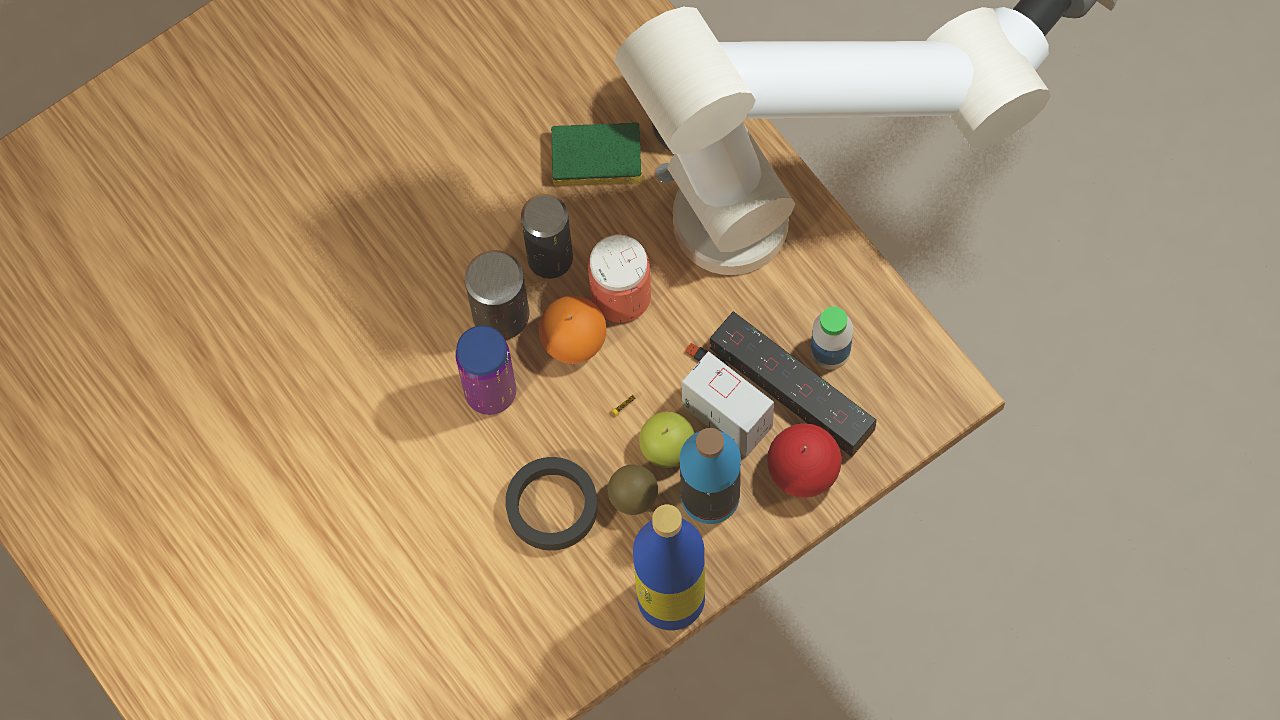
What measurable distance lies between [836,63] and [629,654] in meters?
0.705

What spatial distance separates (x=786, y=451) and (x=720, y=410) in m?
0.086

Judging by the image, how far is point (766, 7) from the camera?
457.5 cm

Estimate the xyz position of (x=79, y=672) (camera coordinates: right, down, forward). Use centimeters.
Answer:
(-79.9, 44.6, 424.0)

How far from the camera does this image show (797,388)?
11.025ft

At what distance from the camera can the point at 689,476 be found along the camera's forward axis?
10.566 feet

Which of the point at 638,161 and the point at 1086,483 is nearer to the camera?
the point at 638,161

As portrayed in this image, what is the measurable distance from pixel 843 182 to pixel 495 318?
1.228 m

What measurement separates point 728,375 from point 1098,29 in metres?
1.469

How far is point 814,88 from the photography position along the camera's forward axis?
120.62 inches

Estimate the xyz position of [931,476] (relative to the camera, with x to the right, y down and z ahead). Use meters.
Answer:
(0.423, 0.169, 4.309)

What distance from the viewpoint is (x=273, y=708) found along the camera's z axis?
3.287 metres

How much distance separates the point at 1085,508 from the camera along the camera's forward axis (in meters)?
4.287

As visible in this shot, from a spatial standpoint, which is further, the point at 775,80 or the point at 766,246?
the point at 766,246

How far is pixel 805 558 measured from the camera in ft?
14.014

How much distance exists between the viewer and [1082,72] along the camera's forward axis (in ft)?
14.842

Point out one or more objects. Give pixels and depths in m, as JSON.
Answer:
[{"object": "can", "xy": [497, 292], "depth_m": 3.318}]

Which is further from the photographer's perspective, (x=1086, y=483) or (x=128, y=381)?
(x=1086, y=483)
